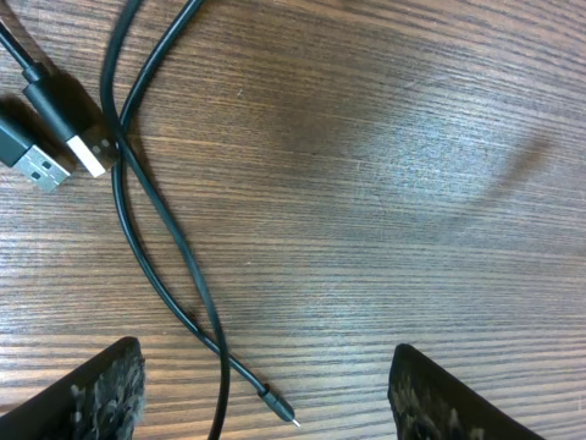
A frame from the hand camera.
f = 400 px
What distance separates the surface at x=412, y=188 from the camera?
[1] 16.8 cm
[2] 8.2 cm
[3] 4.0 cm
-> 1
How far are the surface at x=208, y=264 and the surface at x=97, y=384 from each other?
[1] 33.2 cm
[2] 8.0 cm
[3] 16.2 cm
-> 2
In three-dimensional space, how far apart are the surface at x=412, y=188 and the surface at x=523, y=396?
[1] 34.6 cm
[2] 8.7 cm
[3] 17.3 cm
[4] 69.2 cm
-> 3
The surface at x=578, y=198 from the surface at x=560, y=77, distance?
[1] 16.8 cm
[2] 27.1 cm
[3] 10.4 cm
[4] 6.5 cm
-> 4
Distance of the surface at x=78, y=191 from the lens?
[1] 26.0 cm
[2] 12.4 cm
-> 2
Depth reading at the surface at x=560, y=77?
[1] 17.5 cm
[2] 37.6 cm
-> 1
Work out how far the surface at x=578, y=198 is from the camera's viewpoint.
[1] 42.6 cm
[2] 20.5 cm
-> 2
